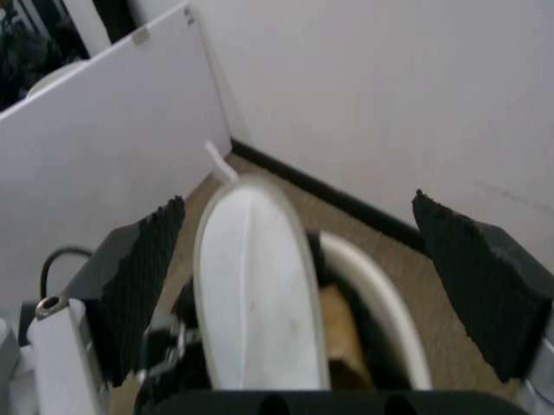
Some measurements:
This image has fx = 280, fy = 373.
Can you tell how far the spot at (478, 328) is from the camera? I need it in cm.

8.9cm

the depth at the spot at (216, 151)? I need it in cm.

100.9cm

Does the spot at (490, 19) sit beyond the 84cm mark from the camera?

No

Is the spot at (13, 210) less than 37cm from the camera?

No

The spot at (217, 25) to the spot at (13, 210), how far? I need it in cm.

57.9cm

